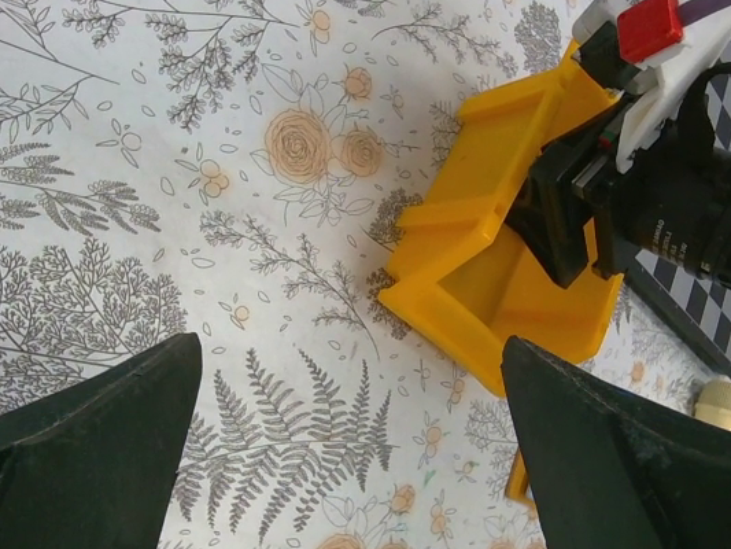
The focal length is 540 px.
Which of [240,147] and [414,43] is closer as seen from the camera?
[240,147]

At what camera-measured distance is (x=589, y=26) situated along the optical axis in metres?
0.208

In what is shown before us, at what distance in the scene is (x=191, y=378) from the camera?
14.2 centimetres

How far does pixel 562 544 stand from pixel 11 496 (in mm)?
98

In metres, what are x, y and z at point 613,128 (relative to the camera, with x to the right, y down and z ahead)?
(0.113, -0.067, 0.246)

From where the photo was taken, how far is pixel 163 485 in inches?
4.75

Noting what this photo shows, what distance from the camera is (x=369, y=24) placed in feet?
1.025

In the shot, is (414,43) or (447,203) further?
(414,43)

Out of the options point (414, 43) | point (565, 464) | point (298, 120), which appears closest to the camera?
point (565, 464)

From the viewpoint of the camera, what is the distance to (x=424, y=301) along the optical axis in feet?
0.940

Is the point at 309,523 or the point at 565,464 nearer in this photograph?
the point at 565,464

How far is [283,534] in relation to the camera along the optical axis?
0.930 feet

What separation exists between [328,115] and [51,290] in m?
0.164

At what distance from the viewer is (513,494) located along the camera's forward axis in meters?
0.393

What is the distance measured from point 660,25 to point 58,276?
250mm

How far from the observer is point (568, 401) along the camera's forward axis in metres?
0.105

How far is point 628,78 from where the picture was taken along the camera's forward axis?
21.6 cm

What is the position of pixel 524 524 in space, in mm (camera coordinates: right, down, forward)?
(121, 190, 403)

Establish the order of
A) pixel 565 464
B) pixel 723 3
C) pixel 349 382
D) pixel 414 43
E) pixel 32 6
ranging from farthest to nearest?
pixel 414 43 → pixel 349 382 → pixel 32 6 → pixel 723 3 → pixel 565 464

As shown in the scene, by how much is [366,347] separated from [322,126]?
0.127m

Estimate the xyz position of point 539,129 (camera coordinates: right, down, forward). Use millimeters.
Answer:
(90, -75, 281)

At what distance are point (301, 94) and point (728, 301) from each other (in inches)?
20.22

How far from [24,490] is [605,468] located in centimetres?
8.8
